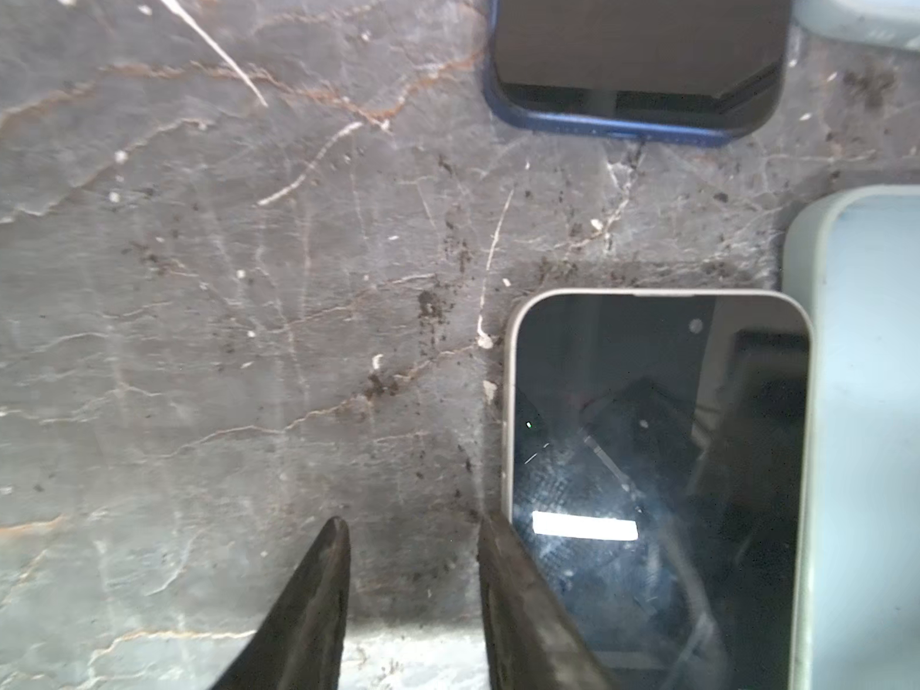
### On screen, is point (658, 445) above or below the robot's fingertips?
above

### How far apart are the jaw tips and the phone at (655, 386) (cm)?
6.9 centimetres

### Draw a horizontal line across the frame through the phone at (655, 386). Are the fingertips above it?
no

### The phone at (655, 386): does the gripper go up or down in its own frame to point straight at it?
up

